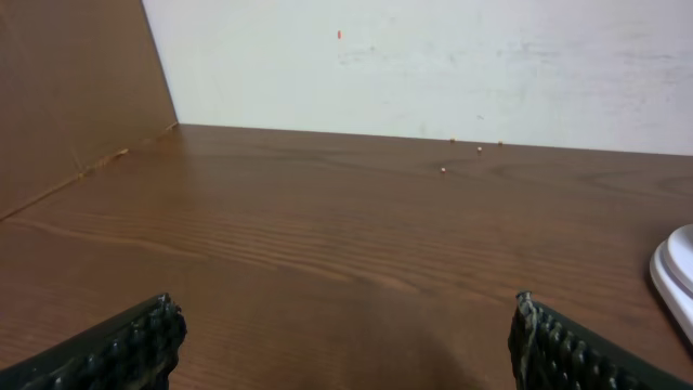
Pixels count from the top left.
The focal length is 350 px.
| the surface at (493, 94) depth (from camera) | 53.9 cm |
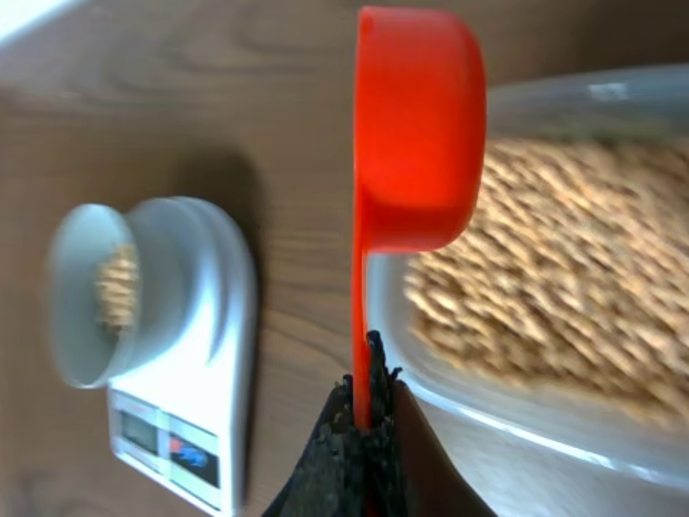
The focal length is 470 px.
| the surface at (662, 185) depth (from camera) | 15.0 cm |
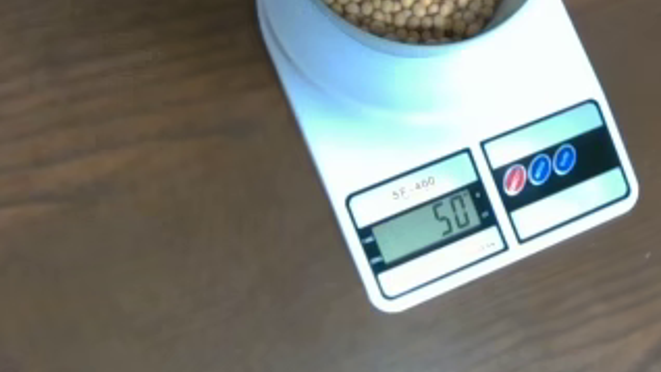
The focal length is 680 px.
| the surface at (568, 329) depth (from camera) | 34.0 cm |
